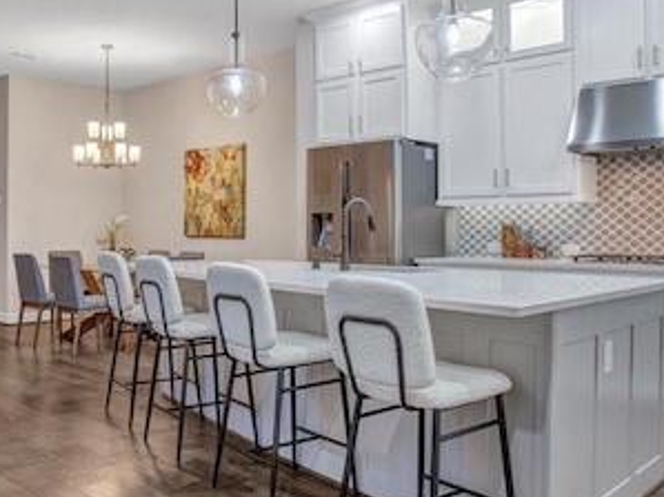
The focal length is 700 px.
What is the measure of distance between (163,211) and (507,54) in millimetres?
4669

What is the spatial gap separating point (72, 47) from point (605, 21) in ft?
15.5

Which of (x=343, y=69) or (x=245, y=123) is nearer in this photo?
(x=343, y=69)

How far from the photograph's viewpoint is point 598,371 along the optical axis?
268 cm

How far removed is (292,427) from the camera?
3225 millimetres

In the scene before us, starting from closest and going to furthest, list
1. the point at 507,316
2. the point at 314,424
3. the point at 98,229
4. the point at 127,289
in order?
the point at 507,316 < the point at 314,424 < the point at 127,289 < the point at 98,229

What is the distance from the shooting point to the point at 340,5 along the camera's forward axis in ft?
18.0

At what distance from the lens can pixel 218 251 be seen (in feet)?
24.9

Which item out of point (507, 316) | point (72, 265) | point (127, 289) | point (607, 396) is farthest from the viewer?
point (72, 265)

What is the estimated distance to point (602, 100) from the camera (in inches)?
185

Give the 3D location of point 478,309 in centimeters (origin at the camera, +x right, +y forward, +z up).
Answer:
(44, 223, -19)

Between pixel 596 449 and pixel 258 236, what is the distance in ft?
16.1

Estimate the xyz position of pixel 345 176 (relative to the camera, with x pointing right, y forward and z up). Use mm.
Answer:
(53, 3371, 347)

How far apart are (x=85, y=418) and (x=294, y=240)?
3159 mm

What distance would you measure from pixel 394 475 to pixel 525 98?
10.4ft

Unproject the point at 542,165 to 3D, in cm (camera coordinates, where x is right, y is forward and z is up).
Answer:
(144, 502, 58)

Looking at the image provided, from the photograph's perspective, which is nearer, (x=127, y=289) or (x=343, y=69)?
(x=127, y=289)

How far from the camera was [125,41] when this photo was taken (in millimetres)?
6402

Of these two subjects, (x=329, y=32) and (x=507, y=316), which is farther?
(x=329, y=32)

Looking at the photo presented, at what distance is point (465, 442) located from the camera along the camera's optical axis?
263 cm

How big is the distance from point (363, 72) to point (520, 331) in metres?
3.42

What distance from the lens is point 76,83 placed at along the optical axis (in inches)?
326

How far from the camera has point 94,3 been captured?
5266 millimetres
